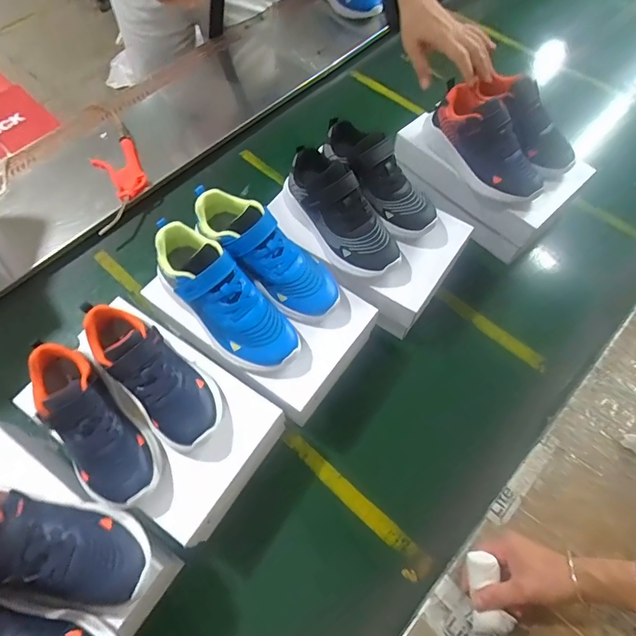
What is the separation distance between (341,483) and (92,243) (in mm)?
593

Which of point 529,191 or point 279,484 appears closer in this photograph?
point 279,484

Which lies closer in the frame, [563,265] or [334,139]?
[334,139]

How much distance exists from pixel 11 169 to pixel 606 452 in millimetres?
1143

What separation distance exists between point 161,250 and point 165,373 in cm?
16.5

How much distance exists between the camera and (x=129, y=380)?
0.48 metres

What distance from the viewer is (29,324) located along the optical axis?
2.400 ft

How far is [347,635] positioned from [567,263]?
1017 millimetres

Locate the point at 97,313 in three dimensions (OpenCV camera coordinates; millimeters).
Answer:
(-261, -6, 507)

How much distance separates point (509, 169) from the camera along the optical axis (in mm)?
669

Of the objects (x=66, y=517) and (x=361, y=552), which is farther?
(x=361, y=552)

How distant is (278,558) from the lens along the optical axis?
562 mm

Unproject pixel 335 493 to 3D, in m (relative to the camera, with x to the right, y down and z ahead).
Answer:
(0.024, 0.246, 0.599)

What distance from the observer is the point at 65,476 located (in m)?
0.51

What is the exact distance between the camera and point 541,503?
22.69 inches

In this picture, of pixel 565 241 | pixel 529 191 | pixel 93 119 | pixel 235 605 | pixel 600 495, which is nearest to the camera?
pixel 235 605

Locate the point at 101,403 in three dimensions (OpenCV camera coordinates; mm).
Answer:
(-237, 94, 469)

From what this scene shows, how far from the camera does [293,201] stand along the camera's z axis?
670 millimetres

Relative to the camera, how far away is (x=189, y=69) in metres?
1.09

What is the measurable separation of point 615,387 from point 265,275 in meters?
0.57

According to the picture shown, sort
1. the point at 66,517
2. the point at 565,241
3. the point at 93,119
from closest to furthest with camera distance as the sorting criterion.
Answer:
the point at 66,517 < the point at 93,119 < the point at 565,241

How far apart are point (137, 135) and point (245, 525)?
103.1 cm

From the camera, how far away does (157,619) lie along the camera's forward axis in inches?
20.75
